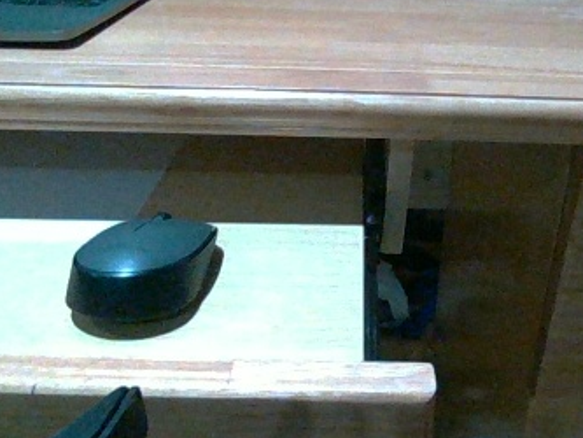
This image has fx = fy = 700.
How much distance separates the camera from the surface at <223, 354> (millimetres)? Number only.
303

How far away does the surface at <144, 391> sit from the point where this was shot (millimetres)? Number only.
244

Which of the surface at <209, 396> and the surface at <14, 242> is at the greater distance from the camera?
surface at <14, 242>

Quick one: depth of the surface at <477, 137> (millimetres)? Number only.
374

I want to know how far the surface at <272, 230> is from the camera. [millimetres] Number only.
400

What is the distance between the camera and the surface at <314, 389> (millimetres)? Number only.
243

